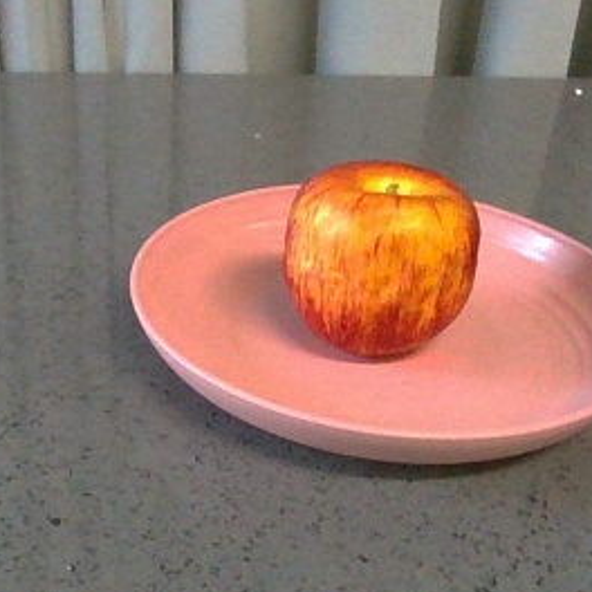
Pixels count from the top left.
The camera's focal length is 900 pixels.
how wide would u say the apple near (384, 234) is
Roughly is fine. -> ~7 centimeters.
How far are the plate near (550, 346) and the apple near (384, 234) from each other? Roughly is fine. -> ~9 centimeters.
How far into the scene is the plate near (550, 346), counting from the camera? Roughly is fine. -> ~34 centimeters.
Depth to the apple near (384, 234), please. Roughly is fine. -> ~30 centimeters.
